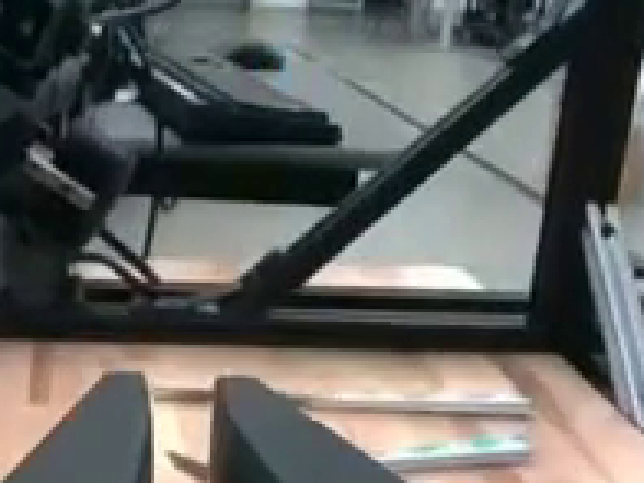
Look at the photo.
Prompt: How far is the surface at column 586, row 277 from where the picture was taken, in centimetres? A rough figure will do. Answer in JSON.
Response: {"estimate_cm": 75}

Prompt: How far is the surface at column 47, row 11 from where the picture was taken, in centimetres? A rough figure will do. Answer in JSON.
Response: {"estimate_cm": 55}

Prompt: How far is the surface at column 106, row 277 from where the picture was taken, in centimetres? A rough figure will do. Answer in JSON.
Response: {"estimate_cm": 74}

